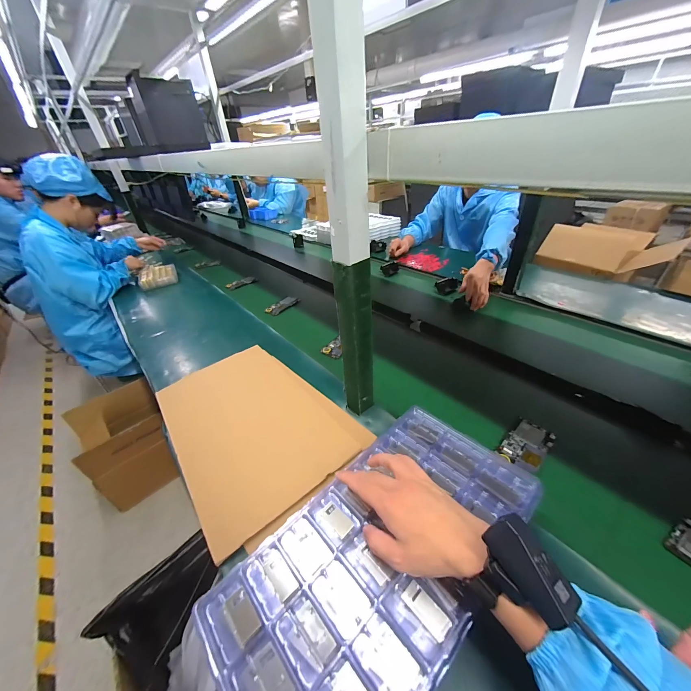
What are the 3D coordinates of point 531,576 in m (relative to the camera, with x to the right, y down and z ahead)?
(0.142, 0.176, 0.223)

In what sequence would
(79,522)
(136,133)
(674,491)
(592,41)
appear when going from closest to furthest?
1. (674,491)
2. (592,41)
3. (79,522)
4. (136,133)

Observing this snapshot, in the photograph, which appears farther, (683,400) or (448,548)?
(683,400)

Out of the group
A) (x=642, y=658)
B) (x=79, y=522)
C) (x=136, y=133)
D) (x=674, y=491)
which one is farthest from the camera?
(x=136, y=133)

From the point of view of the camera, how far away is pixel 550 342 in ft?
2.812

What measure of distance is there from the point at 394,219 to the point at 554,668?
1.721 m

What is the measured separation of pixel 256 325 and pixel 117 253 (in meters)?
1.064

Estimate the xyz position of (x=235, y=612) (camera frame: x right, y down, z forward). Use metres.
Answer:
(-0.117, 0.285, 0.313)

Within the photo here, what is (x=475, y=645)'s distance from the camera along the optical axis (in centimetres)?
32.5

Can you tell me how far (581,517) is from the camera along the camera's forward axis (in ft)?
1.370

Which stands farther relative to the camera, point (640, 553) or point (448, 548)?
point (640, 553)

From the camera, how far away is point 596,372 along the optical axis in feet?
2.568

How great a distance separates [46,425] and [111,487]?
0.909 meters

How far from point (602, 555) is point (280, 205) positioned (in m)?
2.510

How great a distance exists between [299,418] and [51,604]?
1251 mm

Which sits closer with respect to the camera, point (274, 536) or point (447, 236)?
point (274, 536)

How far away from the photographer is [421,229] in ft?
4.902

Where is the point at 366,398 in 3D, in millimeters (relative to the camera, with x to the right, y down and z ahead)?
(41, 102, 569)

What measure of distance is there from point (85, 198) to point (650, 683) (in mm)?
1728

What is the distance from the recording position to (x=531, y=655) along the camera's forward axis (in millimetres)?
230

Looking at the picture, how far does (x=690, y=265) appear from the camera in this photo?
73.46 inches

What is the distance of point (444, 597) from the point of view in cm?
31.0

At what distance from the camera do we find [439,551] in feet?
0.921
